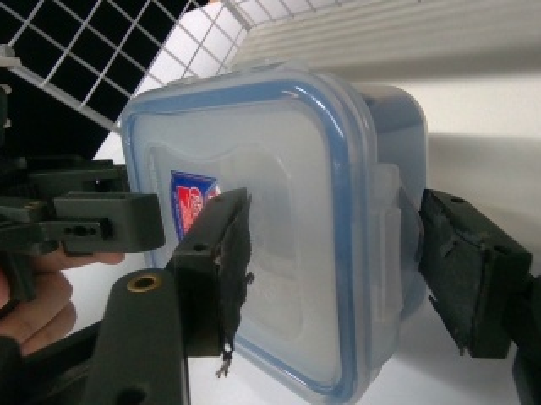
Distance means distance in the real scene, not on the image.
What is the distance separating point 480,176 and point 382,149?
0.290 ft

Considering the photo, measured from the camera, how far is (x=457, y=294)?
0.253 feet

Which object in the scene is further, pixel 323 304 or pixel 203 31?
pixel 203 31

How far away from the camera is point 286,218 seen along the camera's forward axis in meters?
0.085

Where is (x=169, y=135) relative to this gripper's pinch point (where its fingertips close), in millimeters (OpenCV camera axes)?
(-53, -30, 23)

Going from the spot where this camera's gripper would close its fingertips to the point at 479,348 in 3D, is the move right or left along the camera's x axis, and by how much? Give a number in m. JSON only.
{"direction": "right", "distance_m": 0.025}

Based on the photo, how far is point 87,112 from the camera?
280mm

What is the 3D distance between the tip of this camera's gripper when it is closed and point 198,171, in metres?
0.045

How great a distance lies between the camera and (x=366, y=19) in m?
0.246

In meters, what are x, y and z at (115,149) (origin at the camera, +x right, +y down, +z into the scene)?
(-0.195, -0.067, 0.479)

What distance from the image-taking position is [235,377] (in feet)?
0.661

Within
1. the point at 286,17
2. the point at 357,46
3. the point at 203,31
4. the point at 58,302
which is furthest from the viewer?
the point at 203,31

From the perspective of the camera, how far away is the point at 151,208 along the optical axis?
15.1cm

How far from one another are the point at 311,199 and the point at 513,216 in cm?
10.2

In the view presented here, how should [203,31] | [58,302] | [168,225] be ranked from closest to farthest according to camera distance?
1. [168,225]
2. [58,302]
3. [203,31]

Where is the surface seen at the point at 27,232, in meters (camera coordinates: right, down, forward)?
(-0.093, 0.011, 0.148)

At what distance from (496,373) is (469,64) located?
0.464ft

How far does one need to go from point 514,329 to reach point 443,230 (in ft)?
0.085

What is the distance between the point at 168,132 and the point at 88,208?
1.84 inches

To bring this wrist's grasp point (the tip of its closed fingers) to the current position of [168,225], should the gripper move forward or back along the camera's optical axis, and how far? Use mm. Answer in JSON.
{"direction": "forward", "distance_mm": 59}

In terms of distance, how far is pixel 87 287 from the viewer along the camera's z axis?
0.356m

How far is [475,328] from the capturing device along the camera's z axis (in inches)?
2.78

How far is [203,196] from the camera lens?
0.125 m

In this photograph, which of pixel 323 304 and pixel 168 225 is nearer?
pixel 323 304

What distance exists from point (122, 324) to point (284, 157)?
1.79 inches

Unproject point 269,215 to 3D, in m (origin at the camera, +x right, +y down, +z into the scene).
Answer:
(0.000, 0.003, 0.090)

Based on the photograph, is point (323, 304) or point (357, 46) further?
point (357, 46)
